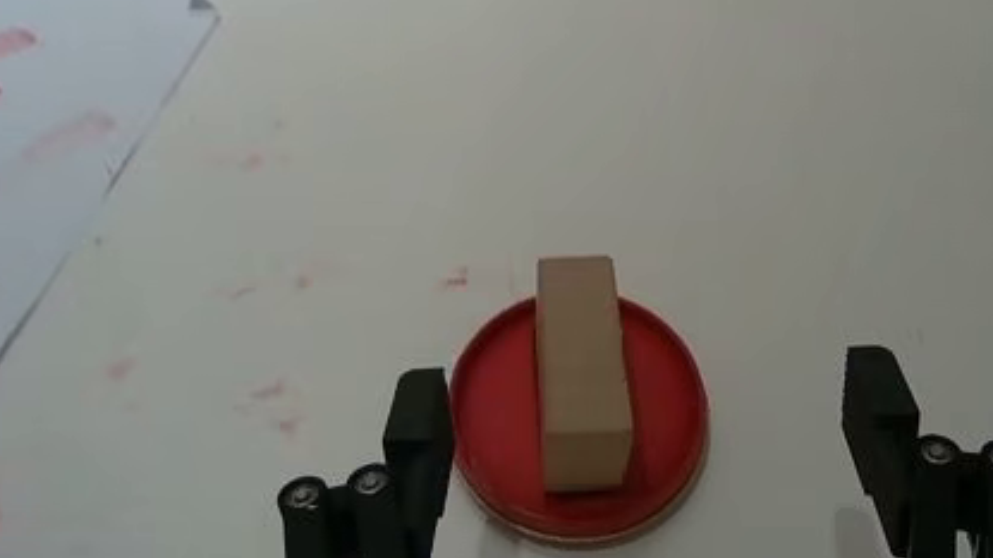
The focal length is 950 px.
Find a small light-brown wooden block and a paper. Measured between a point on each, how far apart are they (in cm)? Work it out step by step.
Small light-brown wooden block: pixel (580, 341), depth ≈ 21.5 cm
Paper: pixel (10, 89), depth ≈ 32.0 cm
Difference across the image ≈ 21.0 cm
Depth difference = 32.0 − 21.5 = 10.5 cm
Total distance = √(difference across the image² + depth difference²) = √(21.0² + 10.5²) = 23.5 cm
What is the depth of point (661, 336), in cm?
25.7
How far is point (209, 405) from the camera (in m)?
0.246
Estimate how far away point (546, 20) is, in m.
0.362
